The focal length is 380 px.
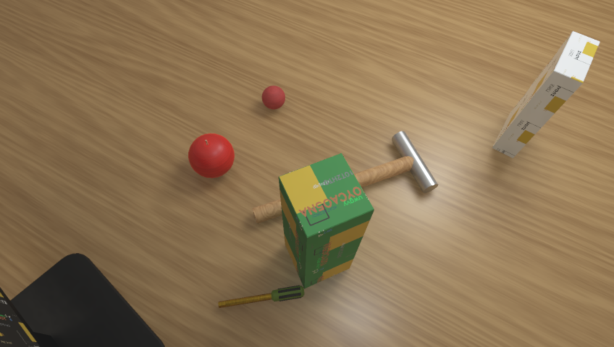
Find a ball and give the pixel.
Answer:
(273,97)

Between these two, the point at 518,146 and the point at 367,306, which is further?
the point at 518,146

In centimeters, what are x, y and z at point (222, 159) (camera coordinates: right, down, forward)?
(-13.0, -2.2, 58.5)

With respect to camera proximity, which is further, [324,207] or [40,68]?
[40,68]

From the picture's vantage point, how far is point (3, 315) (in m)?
0.41

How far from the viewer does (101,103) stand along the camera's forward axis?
2.304ft

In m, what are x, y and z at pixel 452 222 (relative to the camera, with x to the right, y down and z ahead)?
(0.229, 0.077, 0.598)

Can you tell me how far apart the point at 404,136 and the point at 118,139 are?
49.6 centimetres

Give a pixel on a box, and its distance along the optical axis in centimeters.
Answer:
(547, 93), 53.5 centimeters

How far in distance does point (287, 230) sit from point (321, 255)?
6.7cm

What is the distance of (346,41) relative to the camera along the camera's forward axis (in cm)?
79.5

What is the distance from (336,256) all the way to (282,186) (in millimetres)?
134

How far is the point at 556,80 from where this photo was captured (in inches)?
20.23

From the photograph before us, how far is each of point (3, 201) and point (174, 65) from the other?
1.216ft

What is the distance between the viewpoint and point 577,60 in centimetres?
51.6

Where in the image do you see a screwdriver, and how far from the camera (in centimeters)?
[272,296], 52.3 centimeters

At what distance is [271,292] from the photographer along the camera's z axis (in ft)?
1.73

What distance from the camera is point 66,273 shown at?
1.766 feet

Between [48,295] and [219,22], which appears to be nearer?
[48,295]

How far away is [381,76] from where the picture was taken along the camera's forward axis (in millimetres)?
748
